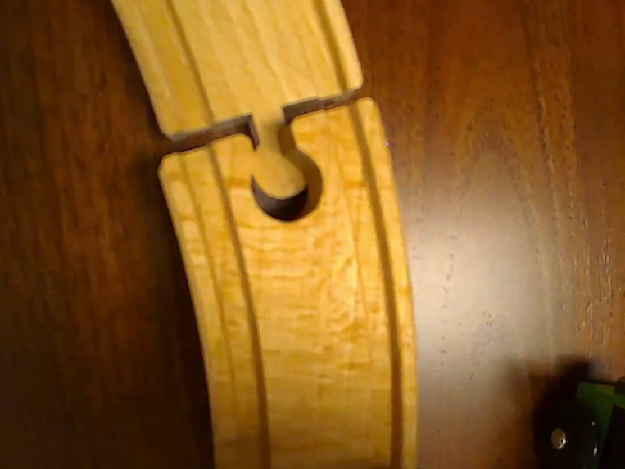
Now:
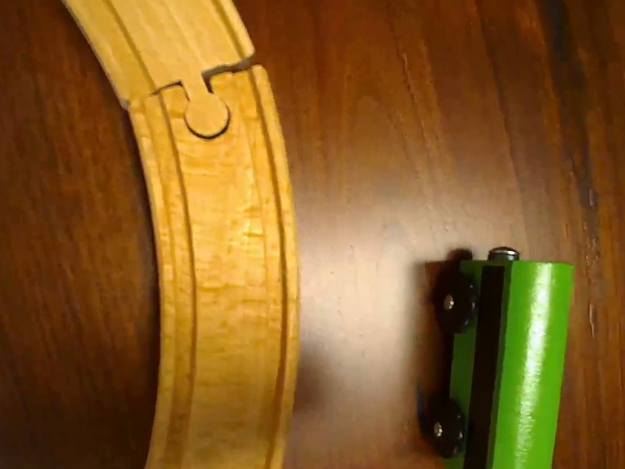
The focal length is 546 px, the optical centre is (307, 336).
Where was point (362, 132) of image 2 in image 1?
[475, 196]
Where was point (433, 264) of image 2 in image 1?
[540, 378]
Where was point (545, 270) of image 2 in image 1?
out of view
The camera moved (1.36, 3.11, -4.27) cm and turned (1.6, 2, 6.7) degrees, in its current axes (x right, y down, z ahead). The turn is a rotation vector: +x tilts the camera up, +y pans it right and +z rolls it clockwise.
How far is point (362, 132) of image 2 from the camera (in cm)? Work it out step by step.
Match in image 1: (475, 196)
Lens distortion: small
With the camera's turn undone = (475, 196) rotated by (-1.6, -2, -6.7) degrees = (437, 196)
Parallax in x = 437 − 362 = 75 px
Pixels from centre = 437 − 307 = 130 px
Depth = (focal length × move right − pixels from centre × move ahead) ÷ parallax = (546 × 1.36 − 130 × (-4.27)) ÷ 75 = (742.56 − (-555.1)) ÷ 75 = 1297.66 ÷ 75 = 17.3 cm
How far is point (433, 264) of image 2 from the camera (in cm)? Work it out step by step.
Match in image 1: (540, 378)
Lens distortion: small
With the camera's turn undone = (540, 378) rotated by (-1.6, -2, -6.7) degrees = (522, 367)
Parallax in y = 367 − 264 = 103 px
Pixels from centre = 367 − 336 = 31 px
Depth = (focal length × move down − pixels from centre × move ahead) ÷ parallax = (546 × 3.11 − 31 × (-4.27)) ÷ 103 = (1698.06 − (-132.37)) ÷ 103 = 1830.43 ÷ 103 = 17.8 cm
